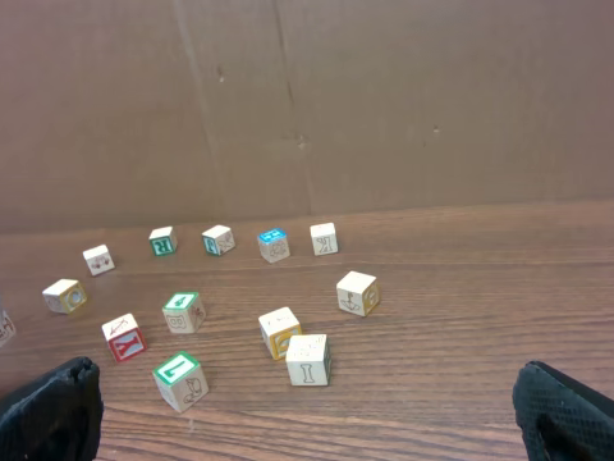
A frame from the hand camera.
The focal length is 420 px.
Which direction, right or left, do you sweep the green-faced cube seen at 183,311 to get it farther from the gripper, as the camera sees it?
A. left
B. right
A
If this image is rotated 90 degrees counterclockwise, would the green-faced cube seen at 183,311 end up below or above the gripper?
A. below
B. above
A
